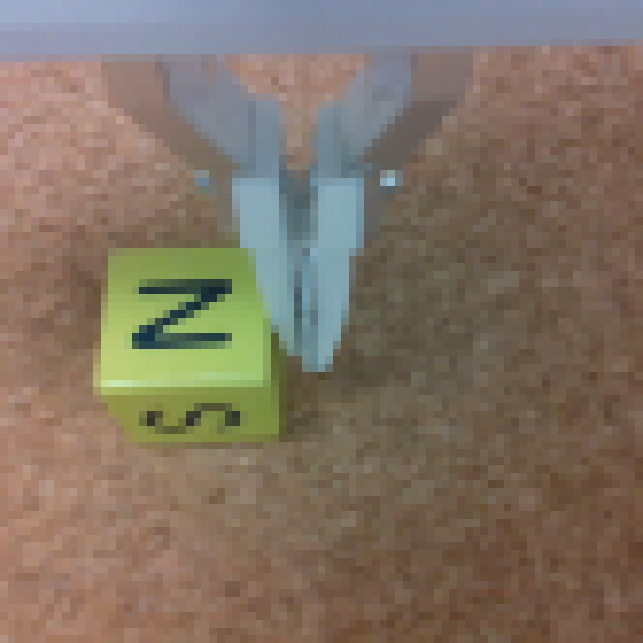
### How much farther off is the yellow block @ (182, 352) than the spot at pixel (422, 398)?
About 4.7 cm

### What distance separates the spot at pixel (236, 522) from the camera?
About 18.3 cm

### what is distance of the spot at pixel (89, 499) to the camera
About 18.7 cm

